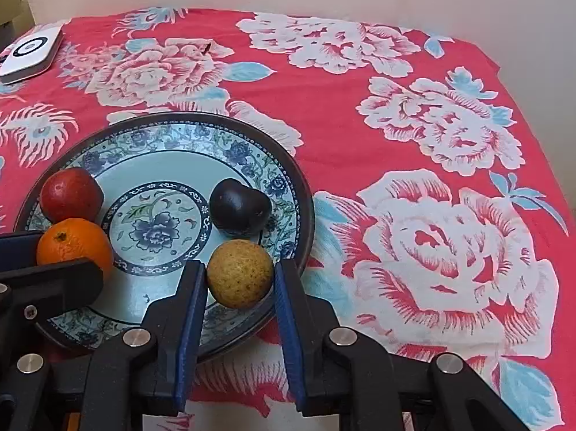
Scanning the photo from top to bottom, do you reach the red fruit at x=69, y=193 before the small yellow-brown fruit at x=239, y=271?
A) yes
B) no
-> A
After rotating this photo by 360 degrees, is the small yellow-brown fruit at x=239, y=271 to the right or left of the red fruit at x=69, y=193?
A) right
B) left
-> A
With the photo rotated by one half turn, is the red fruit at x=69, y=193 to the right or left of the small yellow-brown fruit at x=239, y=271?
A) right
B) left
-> A
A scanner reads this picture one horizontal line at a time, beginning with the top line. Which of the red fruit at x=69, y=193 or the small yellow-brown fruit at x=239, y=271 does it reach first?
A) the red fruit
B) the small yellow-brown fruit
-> A
